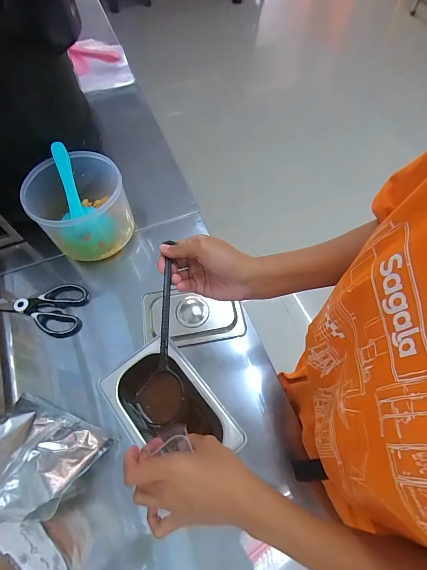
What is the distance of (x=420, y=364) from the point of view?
8.39 inches

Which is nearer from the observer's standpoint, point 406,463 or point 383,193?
point 406,463

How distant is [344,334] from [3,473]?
0.417 meters

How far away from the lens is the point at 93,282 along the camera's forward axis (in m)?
0.745

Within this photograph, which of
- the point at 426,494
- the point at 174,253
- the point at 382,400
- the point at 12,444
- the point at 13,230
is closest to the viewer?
the point at 426,494

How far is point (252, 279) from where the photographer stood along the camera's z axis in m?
0.337

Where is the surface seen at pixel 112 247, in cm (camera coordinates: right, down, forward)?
(-20.0, -7.4, 61.7)

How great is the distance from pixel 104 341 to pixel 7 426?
0.368 m

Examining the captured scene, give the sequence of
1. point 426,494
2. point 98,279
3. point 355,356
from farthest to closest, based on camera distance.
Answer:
1. point 98,279
2. point 355,356
3. point 426,494

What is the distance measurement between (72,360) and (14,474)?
409 mm

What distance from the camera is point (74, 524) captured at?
1.433 feet

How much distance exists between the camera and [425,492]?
0.628ft

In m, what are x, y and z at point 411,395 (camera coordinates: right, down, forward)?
(0.136, 0.076, 0.214)

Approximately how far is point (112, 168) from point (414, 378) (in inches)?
23.13

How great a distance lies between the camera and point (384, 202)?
1.201 feet

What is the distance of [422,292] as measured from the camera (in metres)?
0.216

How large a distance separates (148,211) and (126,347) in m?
0.399

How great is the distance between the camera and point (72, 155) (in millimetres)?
563

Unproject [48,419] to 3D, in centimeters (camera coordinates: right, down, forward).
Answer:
(-23.0, 18.7, 43.6)

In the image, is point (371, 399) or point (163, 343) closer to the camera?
point (371, 399)

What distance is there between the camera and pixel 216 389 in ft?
2.131

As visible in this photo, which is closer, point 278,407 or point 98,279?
point 278,407

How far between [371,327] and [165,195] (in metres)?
0.777
